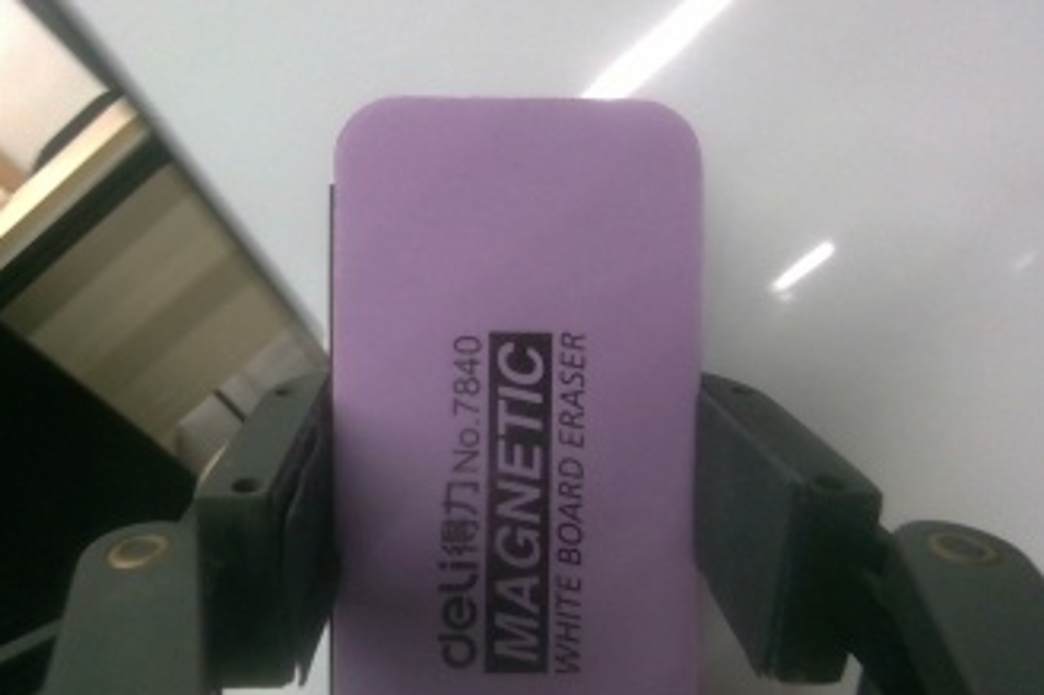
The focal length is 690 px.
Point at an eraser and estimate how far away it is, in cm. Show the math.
Pixel: (518, 204)
Endpoints: (333, 429), (691, 431)
Size in the image = √((691 - 333)² + (431 - 429)²) = 358 px
True size ≈ 4.7 cm
Distance = focal length · true size / size in the image = 690 · 4.7 / 358 = 9.1 cm
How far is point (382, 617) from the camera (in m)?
0.092
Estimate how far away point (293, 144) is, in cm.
12.6
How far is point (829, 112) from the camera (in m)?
0.115
